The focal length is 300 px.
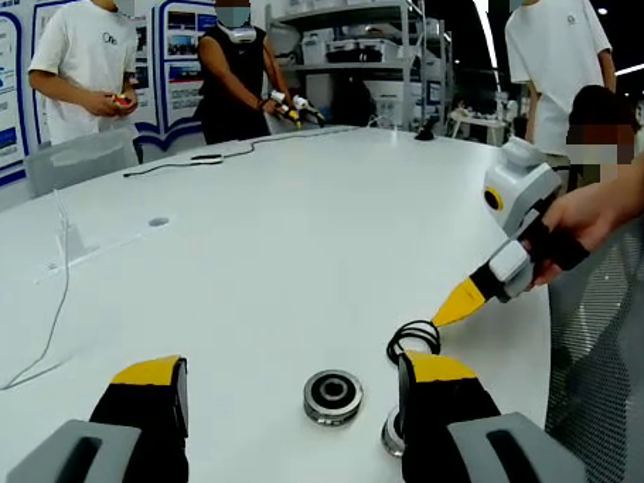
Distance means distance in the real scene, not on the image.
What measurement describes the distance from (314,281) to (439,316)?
0.160m

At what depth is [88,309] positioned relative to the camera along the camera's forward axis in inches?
10.47

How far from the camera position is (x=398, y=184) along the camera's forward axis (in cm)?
68.8

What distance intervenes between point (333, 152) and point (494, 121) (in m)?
5.193

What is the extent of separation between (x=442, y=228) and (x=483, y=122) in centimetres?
539.3

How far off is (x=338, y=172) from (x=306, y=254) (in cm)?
44.0

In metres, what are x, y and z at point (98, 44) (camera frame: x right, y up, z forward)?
(-0.798, 0.710, 0.680)

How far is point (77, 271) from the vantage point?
32.9cm

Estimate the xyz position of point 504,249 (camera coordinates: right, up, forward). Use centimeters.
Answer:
(15.3, -1.0, 21.7)

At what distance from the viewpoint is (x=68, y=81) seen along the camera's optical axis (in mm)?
656

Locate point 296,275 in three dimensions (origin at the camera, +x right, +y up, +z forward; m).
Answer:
(-0.030, -0.041, 0.361)

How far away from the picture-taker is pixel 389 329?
0.917 feet

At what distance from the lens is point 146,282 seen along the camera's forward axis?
0.327 m

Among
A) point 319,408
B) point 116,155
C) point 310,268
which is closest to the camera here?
point 319,408

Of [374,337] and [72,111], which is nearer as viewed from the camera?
[374,337]

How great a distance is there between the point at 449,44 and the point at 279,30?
2.229 metres

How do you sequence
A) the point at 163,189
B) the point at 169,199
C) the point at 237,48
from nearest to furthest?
the point at 169,199, the point at 163,189, the point at 237,48

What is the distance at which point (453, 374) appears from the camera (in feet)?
0.290

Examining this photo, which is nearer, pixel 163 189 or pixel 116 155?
pixel 163 189

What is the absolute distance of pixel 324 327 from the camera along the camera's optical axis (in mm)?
282

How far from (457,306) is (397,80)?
3689 mm

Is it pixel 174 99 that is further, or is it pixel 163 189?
pixel 174 99

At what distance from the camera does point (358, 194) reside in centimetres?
62.6
